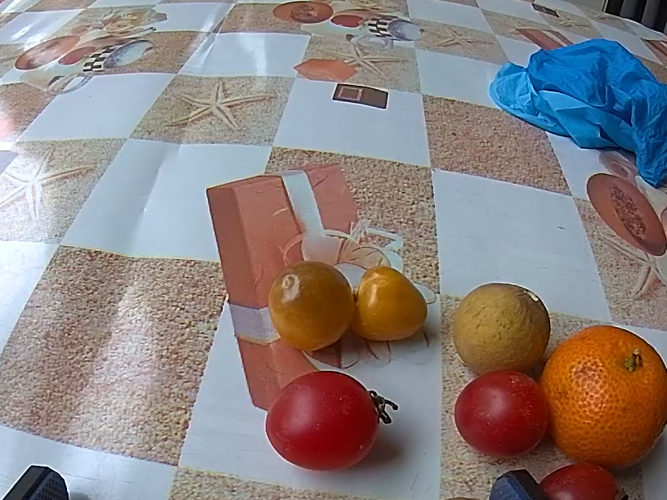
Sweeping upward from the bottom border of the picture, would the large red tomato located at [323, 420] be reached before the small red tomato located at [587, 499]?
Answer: No.
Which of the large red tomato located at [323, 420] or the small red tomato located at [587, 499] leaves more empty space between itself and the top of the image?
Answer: The small red tomato.
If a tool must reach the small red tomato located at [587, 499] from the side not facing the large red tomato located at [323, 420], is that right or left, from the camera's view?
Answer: Right.
